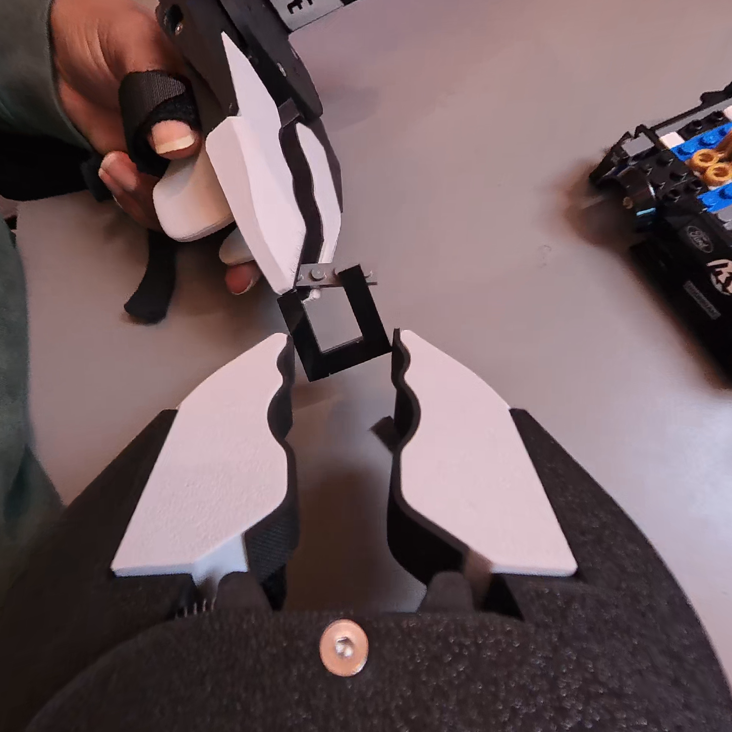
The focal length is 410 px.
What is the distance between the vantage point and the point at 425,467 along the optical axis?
3.14 inches

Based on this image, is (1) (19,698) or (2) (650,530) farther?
(2) (650,530)

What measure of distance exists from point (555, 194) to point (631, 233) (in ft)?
0.12

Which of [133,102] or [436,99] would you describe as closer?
[133,102]

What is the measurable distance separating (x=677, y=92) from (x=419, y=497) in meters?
0.24

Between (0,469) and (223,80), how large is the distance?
0.19 m

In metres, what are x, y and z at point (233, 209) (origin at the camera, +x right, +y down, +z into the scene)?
(-0.044, -0.051, 0.129)

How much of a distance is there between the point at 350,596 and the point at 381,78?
0.902ft

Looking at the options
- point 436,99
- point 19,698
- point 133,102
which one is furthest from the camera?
point 436,99

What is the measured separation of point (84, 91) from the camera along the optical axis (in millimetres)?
184

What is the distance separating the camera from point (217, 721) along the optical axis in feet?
0.14

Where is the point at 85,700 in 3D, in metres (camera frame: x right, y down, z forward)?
(-0.032, 0.037, 0.044)

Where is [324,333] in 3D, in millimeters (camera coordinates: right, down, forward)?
(-21, -16, 194)

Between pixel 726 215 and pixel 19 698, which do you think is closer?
pixel 19 698

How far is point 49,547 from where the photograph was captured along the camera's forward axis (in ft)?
0.20

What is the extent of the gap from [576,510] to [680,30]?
0.877ft

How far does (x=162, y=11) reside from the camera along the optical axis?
0.423ft

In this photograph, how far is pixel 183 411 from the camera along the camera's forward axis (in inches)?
3.57

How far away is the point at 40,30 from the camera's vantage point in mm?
178

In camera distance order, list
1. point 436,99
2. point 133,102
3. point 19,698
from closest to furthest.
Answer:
point 19,698 < point 133,102 < point 436,99

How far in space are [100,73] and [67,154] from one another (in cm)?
12.0

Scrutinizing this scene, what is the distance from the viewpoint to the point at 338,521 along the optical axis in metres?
0.17

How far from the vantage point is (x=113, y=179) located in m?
0.17
